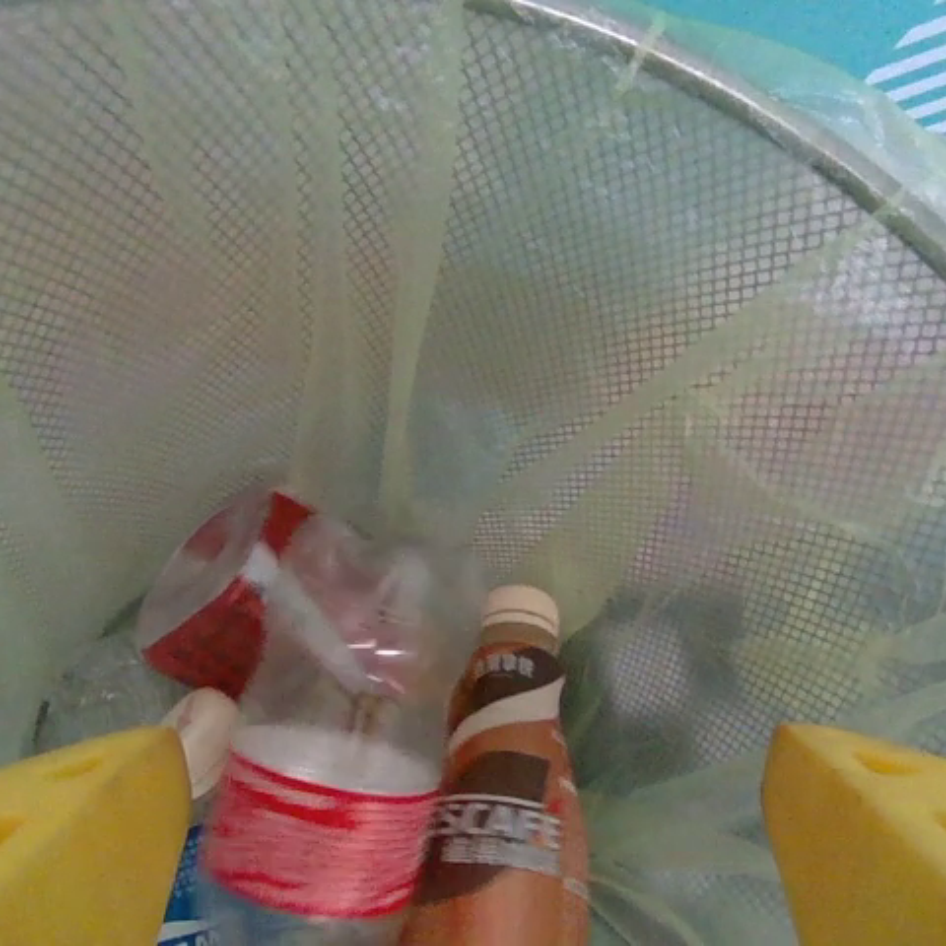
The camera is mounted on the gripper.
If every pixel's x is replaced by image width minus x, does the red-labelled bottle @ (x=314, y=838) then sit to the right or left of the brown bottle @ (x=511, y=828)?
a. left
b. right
b
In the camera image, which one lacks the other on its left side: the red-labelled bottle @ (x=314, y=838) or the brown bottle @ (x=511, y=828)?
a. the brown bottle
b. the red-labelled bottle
b
